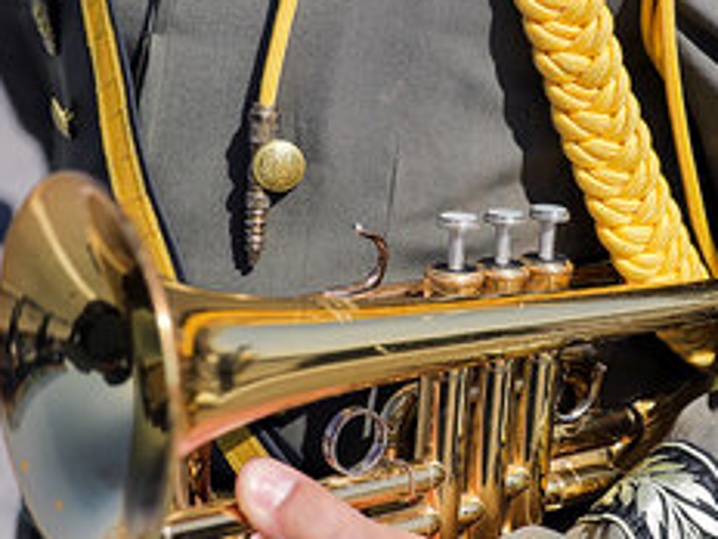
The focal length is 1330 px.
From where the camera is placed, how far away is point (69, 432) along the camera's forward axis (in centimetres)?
92

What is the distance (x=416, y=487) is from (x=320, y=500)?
0.53 ft

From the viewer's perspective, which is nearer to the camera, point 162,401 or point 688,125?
point 162,401

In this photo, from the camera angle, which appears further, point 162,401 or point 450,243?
point 450,243

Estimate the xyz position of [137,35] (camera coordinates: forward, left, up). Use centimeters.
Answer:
(115, 18, 20)

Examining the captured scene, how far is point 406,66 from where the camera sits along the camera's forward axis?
1.01m

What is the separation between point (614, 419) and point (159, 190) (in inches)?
16.5

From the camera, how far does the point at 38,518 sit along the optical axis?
0.91 metres

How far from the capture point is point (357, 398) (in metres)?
1.08

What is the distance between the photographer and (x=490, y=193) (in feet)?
3.40

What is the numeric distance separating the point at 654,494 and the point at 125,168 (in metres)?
0.51

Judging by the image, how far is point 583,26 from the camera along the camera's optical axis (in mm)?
940

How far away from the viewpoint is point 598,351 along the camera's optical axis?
42.0 inches

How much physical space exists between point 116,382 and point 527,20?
38 centimetres

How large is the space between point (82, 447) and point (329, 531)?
0.19 meters

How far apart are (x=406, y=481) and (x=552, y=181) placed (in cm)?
26

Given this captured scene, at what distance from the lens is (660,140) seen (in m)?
1.02

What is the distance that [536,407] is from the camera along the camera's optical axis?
1.00 meters

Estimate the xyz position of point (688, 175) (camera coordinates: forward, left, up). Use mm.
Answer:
(1007, -254, 73)

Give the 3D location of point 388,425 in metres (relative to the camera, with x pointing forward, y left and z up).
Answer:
(1.00, -0.02, -0.12)
